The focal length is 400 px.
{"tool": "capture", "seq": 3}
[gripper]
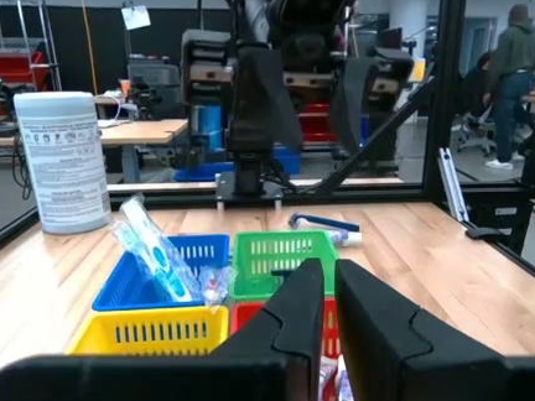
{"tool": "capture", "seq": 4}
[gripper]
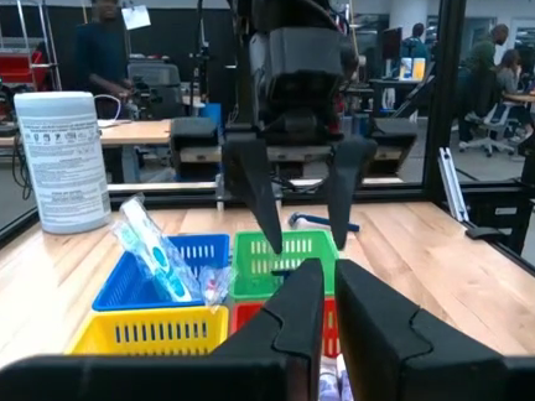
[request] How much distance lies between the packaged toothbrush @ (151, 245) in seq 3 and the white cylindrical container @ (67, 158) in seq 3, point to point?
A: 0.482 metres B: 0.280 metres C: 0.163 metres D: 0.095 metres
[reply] B
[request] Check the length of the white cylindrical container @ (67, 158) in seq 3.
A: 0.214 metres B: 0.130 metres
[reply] A
